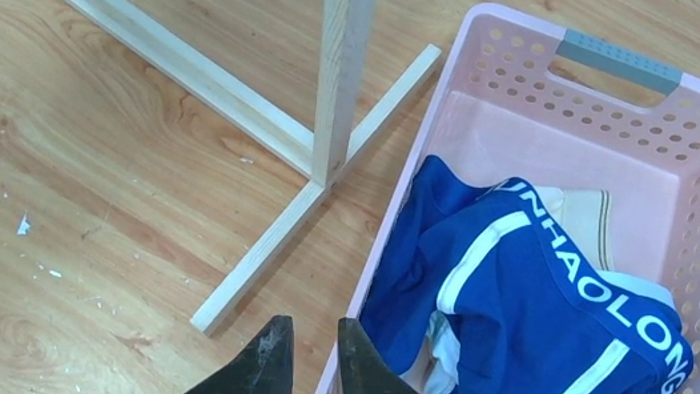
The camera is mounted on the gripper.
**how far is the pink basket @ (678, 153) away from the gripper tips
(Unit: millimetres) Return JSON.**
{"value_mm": 378}

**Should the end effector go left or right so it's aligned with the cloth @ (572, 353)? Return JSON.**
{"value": "right"}

